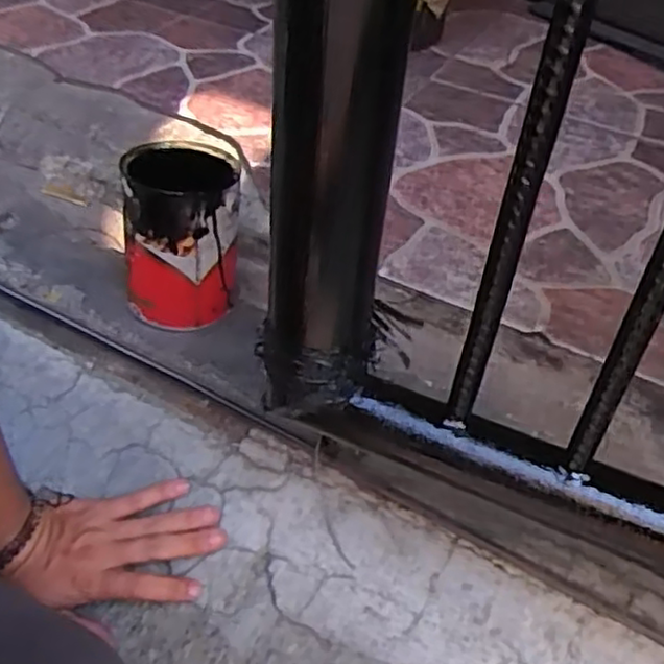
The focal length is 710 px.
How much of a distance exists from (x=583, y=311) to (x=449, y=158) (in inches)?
10.63

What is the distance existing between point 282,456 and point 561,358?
10.14 inches

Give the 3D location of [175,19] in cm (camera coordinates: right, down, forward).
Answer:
(-23.8, -47.6, 108.6)

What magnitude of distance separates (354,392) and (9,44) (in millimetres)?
898

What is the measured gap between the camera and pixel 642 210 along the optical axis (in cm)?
75.9

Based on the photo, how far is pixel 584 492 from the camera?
0.376 meters

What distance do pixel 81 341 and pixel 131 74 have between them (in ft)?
1.560

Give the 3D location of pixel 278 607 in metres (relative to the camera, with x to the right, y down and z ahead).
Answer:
(-0.038, 0.197, 0.504)

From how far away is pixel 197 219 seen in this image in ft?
1.897

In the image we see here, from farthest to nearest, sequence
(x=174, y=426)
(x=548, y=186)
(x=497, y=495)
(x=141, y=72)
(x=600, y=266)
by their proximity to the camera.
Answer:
1. (x=141, y=72)
2. (x=548, y=186)
3. (x=600, y=266)
4. (x=174, y=426)
5. (x=497, y=495)

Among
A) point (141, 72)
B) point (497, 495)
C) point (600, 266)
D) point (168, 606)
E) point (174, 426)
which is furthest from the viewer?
point (141, 72)

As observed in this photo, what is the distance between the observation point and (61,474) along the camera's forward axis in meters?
0.576

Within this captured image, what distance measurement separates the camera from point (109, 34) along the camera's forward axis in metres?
1.037

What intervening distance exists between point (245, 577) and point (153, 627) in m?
0.075

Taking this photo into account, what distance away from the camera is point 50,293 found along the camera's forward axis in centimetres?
67.4

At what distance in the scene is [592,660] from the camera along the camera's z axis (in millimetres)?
453

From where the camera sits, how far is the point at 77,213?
2.586 ft

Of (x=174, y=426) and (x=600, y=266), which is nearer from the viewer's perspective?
(x=174, y=426)

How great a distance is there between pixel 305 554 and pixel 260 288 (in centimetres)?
28.8

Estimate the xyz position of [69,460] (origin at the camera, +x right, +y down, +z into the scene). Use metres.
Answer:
(-0.216, 0.106, 0.582)

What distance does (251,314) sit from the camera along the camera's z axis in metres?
0.669

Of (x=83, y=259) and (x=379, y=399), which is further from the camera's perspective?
(x=83, y=259)

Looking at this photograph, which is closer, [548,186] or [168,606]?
[168,606]
